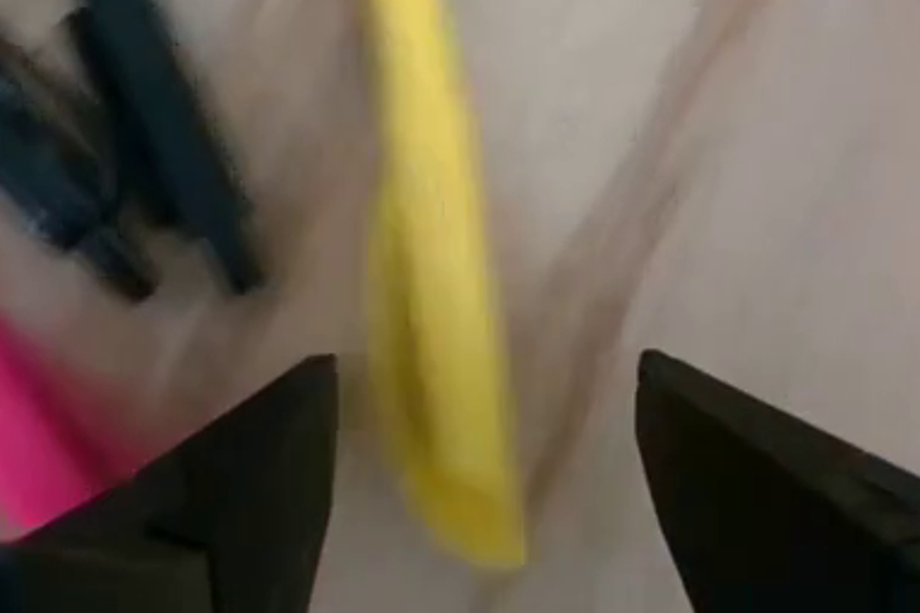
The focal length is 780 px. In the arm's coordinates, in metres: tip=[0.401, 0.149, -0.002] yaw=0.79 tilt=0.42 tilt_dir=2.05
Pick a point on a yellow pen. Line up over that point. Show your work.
Yellow pen: pixel (419, 198)
Spot straight below the gripper: (484, 381)
Gap right in the image ≈ -0.010 m
Gap up in the image ≈ 0.025 m
Image right, in the arm's axes = (cos(yaw), sin(yaw)) = (cos(0.79), sin(0.79)) = (0.704, 0.710)
Image up, in the arm's axes = (-sin(yaw), cos(yaw)) = (-0.710, 0.704)
Move = gap right · image right + gap up · image up = -0.010 · (0.704, 0.710) + 0.025 · (-0.710, 0.704) = (-0.025, 0.011) m
Goal = tip + move = (0.401, 0.149) + (-0.025, 0.011) = (0.376, 0.160) m
Length of the move = √((-0.025)² + 0.011²) = 0.027 m
Lined up to begin with (within 0.02 m)? 0.027 ≥ 0.02, so no
